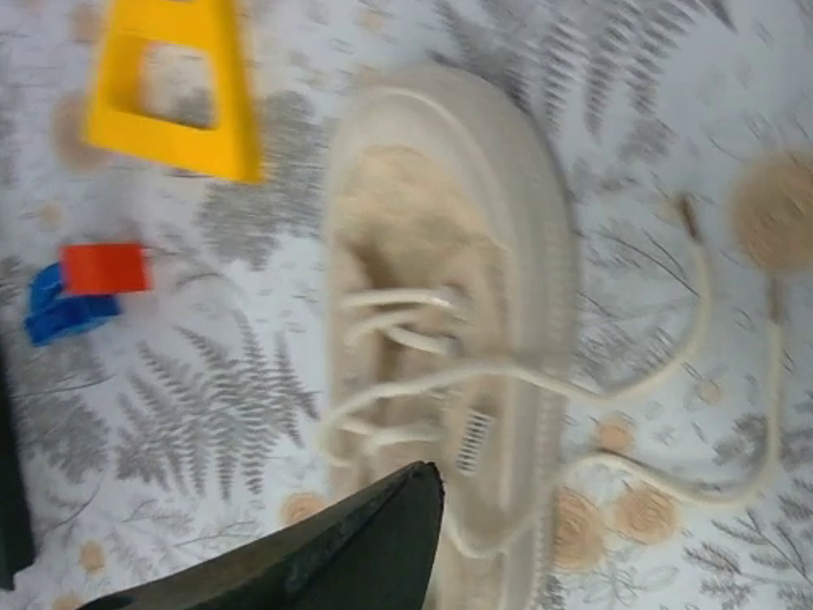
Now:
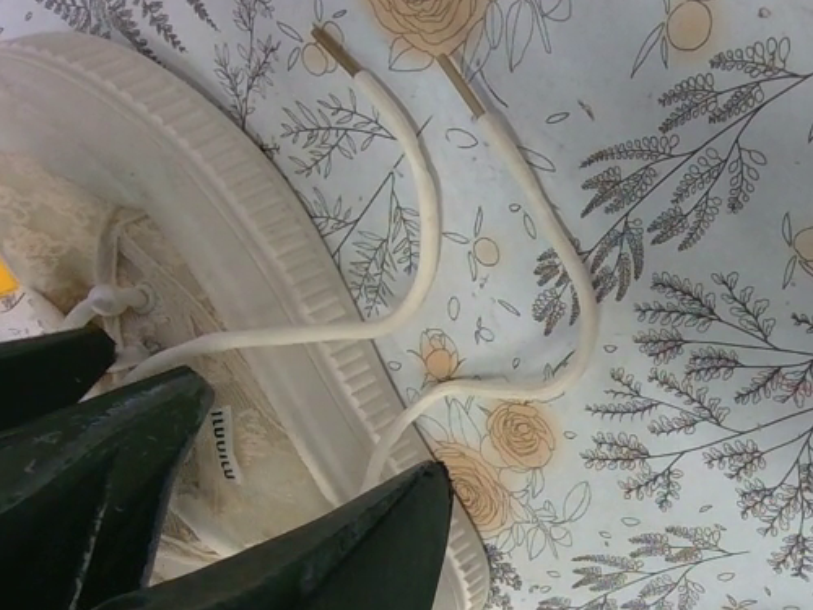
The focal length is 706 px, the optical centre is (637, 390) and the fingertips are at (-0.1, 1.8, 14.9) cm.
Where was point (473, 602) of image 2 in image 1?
out of view
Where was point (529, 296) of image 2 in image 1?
[720, 434]
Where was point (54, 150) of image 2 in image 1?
[471, 180]
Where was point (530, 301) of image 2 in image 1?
[719, 437]
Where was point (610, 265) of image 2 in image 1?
[795, 448]
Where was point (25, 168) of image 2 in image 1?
[434, 175]
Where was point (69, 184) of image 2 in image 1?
[458, 205]
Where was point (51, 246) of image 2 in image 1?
[376, 214]
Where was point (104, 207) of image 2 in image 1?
[468, 229]
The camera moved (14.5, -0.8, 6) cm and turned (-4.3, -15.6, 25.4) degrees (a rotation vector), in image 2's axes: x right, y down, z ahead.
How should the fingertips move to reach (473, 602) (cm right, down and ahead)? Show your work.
Same point in image 1: out of view, so can't triangulate
Depth by eye ≈ 27.6 cm
Right of the camera = (x - centre x) * depth / focal length = (473 - 637) * 27.6 / 706 = -6.4 cm
Down from the camera = (y - centre y) * depth / focal length = (602 - 390) * 27.6 / 706 = 8.3 cm
From the fingertips = (right, down, depth) - fingertips = (-6.4, 8.3, 27.6) - (-0.1, 1.8, 14.9) = (-6.3, 6.5, 12.7) cm
If I closed now, would that point be between the fingertips? no
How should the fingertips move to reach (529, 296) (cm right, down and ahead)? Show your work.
Same point in image 1: (720, 434)
Lens distortion: small
Corrected for the turn = (720, 434) rotated by (4.3, 15.6, -25.4) degrees = (920, 297)
Shift in x = 920 - 529 = 391 px
Pixels from centre = 920 - 637 = 283 px
Depth = (focal length * move right - pixels from centre * move ahead) / shift = (706 * 14.5 - 283 * 6) / 391 = (10237 - 1698) / 391 = 8539 / 391 = 21.8 cm
Right of the camera = (x - centre x) * depth / focal length = (529 - 637) * 21.8 / 706 = -3.3 cm
Down from the camera = (y - centre y) * depth / focal length = (296 - 390) * 21.8 / 706 = -2.9 cm
From the fingertips = (right, down, depth) - fingertips = (-3.3, -2.9, 21.8) - (-0.1, 1.8, 14.9) = (-3.2, -4.7, 6.9) cm
If I closed now, would that point be between the fingertips? no
